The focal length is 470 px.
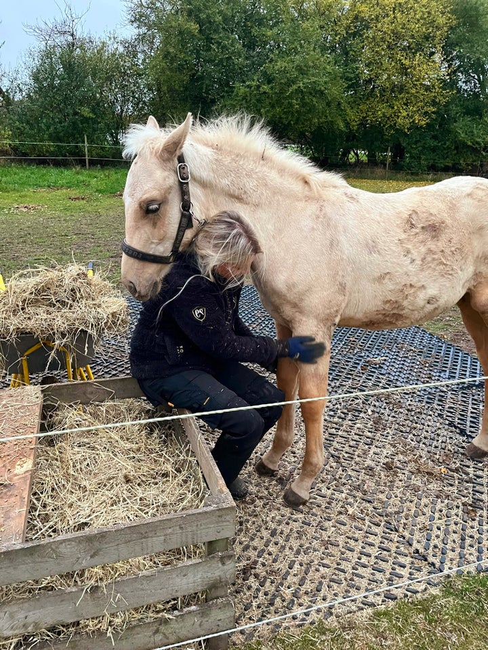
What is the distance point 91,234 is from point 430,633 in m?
8.73

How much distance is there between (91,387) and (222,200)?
1392mm

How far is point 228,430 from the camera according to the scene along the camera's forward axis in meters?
2.58

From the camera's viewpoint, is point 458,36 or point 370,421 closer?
point 370,421

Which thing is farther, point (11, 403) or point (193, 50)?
point (193, 50)

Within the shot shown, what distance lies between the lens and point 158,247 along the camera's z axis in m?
2.41

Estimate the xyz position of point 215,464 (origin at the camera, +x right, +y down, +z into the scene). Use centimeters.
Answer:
(-14, 66, 223)

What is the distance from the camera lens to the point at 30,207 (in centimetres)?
1185

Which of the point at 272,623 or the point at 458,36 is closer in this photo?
the point at 272,623

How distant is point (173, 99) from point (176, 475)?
804 inches

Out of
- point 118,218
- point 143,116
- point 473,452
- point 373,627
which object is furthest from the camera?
point 143,116

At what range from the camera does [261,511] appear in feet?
9.86

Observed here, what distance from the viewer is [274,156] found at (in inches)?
108

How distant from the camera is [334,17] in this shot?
73.7ft

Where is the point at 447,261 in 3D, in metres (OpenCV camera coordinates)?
(1.28, -0.40, 2.95)

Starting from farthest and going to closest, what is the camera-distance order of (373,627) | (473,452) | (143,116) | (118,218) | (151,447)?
(143,116) → (118,218) → (473,452) → (151,447) → (373,627)

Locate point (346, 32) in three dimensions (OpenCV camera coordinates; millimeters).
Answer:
(4940, -14197, 22703)

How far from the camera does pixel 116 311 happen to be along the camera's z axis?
2.96 metres

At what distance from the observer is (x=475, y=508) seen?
3.06 meters

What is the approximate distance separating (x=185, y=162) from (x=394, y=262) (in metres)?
1.36

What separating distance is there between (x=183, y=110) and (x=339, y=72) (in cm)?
726

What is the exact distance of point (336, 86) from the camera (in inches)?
808

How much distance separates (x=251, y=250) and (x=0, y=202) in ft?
39.2
